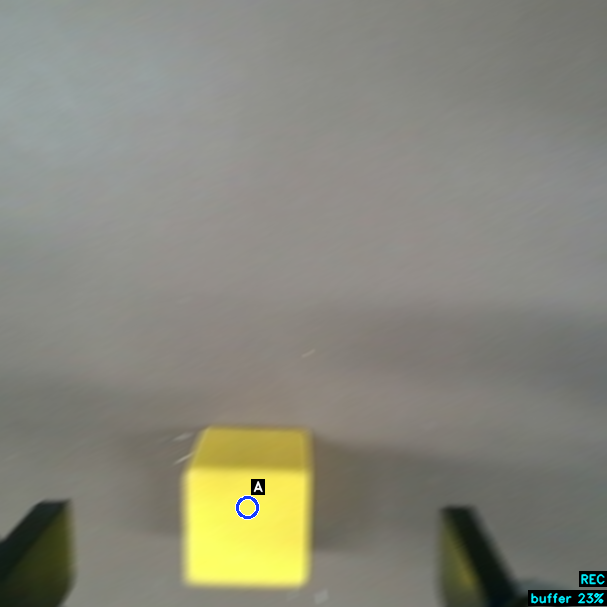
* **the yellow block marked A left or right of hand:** left
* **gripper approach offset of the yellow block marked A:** 8.0 cm
